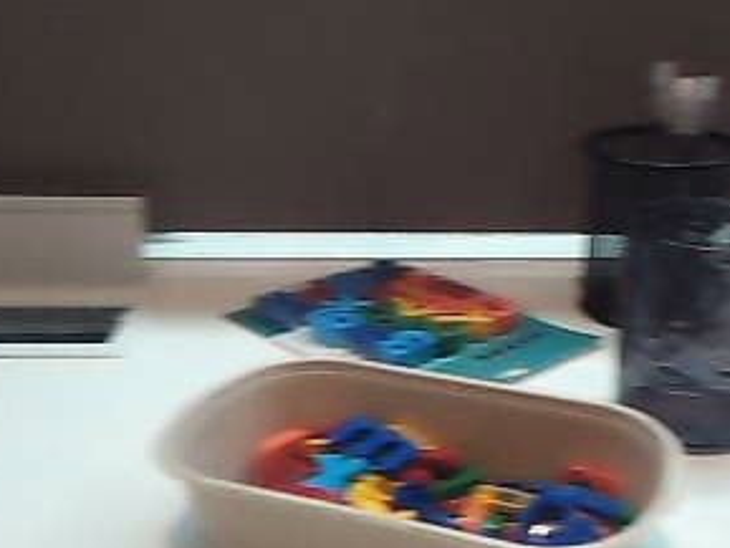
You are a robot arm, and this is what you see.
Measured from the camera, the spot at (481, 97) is 70 centimetres away.
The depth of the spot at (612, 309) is 64 centimetres.
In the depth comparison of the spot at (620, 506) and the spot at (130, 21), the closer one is the spot at (620, 506).
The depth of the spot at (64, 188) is 73 centimetres.
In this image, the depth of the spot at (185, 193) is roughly 73 centimetres.
